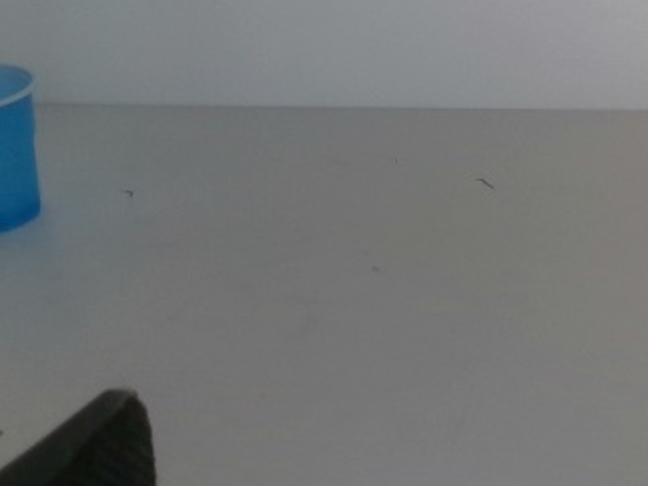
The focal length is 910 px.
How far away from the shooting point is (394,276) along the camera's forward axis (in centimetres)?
45.5

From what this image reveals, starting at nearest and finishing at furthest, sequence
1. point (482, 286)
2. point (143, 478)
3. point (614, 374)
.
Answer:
point (143, 478) → point (614, 374) → point (482, 286)

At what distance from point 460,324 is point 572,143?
22.4 centimetres

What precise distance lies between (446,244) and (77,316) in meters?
0.188

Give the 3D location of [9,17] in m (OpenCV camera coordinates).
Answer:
(-0.222, -0.160, 0.654)

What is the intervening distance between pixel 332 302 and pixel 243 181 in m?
0.145

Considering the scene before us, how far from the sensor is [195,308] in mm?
437

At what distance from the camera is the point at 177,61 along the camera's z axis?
658 millimetres

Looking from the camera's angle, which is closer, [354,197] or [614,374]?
[614,374]

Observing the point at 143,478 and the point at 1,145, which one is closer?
the point at 143,478

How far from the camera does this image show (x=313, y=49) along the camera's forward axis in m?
0.643

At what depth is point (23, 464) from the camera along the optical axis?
0.096 m

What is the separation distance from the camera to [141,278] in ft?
1.516

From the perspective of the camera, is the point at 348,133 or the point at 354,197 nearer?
the point at 354,197

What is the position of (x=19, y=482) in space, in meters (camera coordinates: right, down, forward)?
(-0.030, 0.023, 0.092)

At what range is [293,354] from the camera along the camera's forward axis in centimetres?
40.3

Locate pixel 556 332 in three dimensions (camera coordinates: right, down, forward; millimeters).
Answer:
(106, 41, 409)

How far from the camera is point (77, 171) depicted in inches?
22.62

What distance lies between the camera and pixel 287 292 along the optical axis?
0.446 m

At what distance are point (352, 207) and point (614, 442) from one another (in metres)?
0.221

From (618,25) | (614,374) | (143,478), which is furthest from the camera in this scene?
(618,25)

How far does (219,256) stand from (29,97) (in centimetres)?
13.6

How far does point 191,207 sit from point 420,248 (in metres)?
0.138
